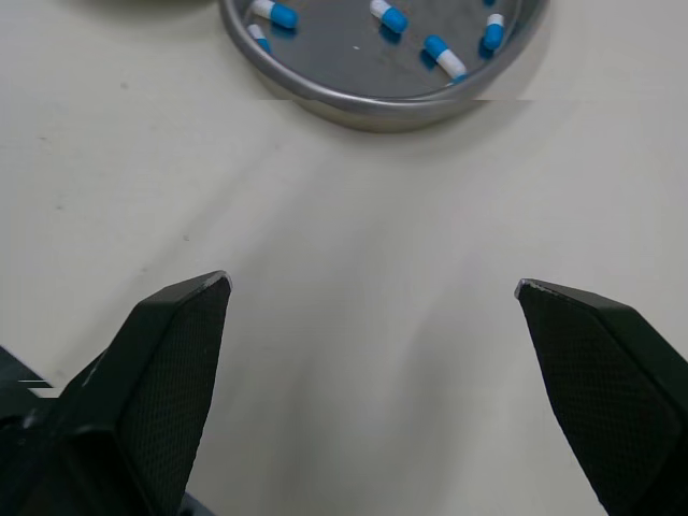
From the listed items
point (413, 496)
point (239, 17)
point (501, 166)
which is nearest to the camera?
point (413, 496)

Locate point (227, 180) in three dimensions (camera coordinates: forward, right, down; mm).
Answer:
(167, -46, -32)

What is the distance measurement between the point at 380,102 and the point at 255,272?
3.20 inches

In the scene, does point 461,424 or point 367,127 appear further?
point 367,127

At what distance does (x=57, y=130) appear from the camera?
16.2 centimetres

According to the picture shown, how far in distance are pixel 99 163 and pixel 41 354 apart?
7.2 centimetres

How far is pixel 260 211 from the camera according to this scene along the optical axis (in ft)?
0.540

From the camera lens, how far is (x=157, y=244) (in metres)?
0.155

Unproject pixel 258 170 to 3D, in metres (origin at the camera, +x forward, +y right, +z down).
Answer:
(0.170, -0.035, -0.036)

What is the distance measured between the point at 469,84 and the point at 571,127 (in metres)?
0.063

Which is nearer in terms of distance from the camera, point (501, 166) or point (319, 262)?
point (319, 262)

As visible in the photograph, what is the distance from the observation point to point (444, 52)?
191mm

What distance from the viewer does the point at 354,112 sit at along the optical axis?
165 millimetres

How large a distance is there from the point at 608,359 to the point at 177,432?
0.235 feet

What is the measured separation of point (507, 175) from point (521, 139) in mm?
22

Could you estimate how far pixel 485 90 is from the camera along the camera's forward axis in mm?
196

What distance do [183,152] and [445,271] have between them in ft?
0.376

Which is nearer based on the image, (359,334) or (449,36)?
(359,334)

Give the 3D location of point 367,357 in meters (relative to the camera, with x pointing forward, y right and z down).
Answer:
(0.152, 0.008, 0.035)

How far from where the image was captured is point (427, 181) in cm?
17.9

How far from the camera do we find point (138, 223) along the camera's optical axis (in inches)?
6.17

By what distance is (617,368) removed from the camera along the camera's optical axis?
67 mm

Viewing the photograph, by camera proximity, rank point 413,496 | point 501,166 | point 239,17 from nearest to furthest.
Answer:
point 413,496 → point 239,17 → point 501,166
